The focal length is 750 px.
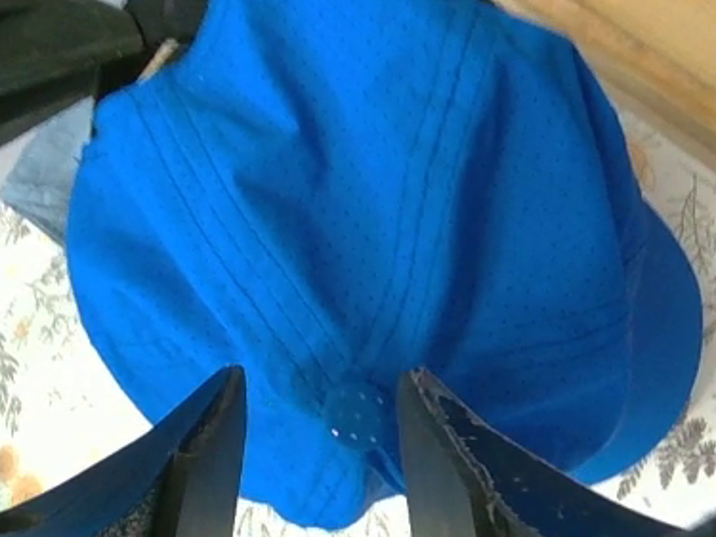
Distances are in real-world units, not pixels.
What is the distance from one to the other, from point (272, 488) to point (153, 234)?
70 millimetres

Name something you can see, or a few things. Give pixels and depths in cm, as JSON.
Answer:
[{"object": "royal blue hat", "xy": [379, 243], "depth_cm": 17.2}]

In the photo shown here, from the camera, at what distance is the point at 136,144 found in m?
0.189

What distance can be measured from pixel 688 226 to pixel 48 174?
1.514ft

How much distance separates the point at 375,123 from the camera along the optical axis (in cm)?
17.9

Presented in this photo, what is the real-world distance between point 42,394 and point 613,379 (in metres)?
0.487

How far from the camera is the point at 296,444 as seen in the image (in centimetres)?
16.8

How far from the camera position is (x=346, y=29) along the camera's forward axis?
18.7 centimetres

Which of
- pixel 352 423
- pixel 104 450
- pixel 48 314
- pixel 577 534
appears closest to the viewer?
pixel 577 534

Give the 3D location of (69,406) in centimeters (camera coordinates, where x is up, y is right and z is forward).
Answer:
(-10.2, -21.3, 54.1)

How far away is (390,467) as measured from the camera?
0.538 ft

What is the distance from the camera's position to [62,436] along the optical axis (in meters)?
0.536

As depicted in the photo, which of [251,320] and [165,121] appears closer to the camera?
[251,320]

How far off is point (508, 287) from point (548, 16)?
271 millimetres

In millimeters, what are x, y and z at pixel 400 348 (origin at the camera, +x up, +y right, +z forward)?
(-18, 9, 165)

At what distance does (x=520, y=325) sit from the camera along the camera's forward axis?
6.86 inches

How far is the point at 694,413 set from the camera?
35.9 centimetres

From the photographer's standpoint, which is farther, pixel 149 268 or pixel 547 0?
pixel 547 0
